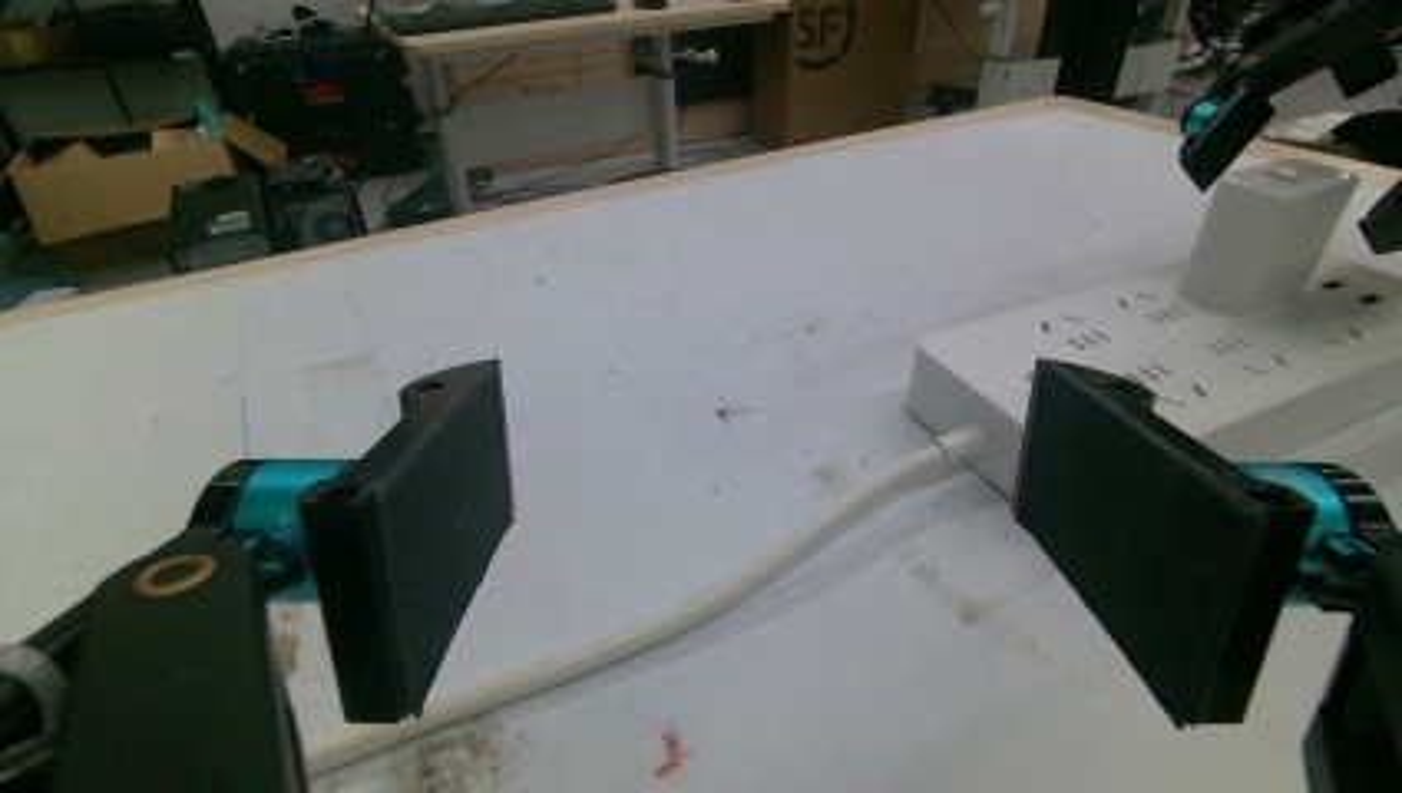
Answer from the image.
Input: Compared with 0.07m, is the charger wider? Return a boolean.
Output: False
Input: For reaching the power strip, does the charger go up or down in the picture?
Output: Down.
